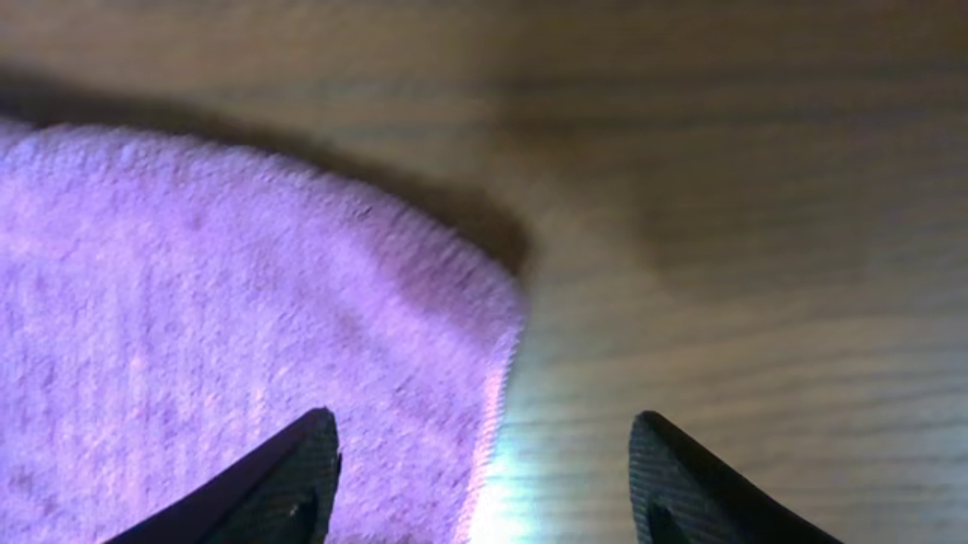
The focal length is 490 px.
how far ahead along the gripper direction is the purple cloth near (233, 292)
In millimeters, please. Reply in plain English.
Ignoring sideways offset, the purple cloth near (233, 292) is ahead of the fingertips along the gripper's pointing direction by 42 mm.
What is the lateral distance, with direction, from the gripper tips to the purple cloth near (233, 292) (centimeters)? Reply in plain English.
The lateral offset of the purple cloth near (233, 292) from the gripper fingertips is 6.4 cm left.
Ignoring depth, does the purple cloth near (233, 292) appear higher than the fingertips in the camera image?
Yes.
